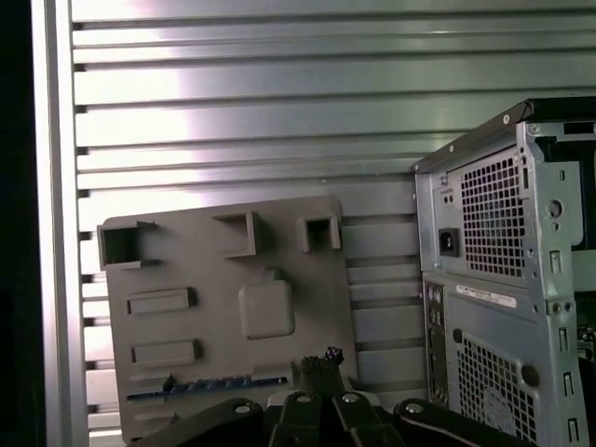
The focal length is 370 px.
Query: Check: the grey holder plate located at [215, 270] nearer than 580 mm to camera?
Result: yep
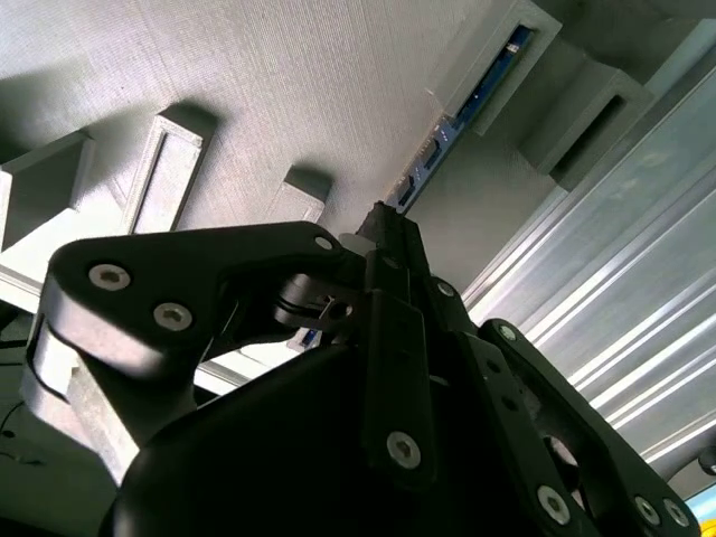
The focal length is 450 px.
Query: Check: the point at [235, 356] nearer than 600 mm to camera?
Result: yep
